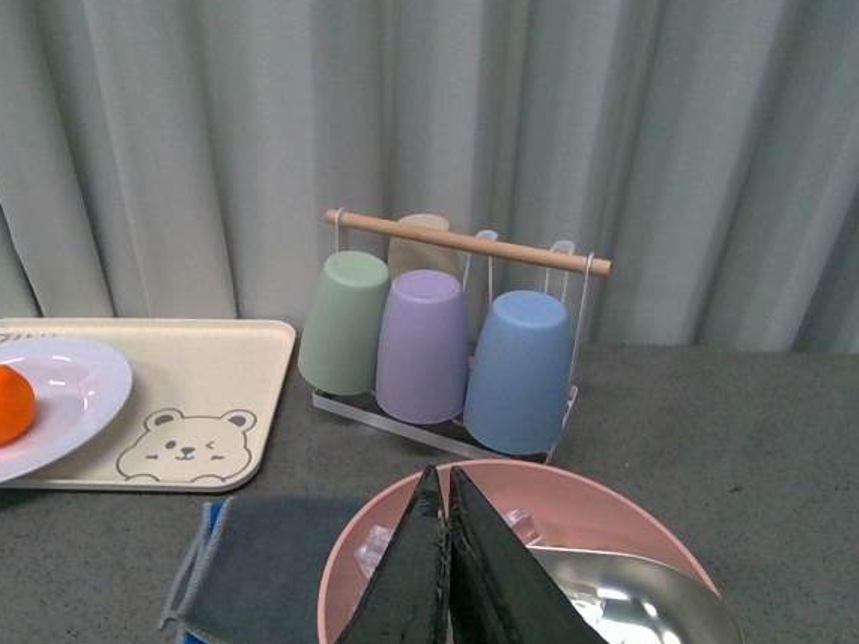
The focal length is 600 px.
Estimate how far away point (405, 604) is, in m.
0.069
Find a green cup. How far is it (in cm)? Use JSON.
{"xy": [342, 325], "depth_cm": 48.2}
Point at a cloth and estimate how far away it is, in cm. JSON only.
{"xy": [242, 599], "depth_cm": 39.4}
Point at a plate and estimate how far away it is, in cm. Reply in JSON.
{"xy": [81, 378], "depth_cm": 61.3}
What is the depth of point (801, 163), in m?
0.598
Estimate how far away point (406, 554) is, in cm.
7.8
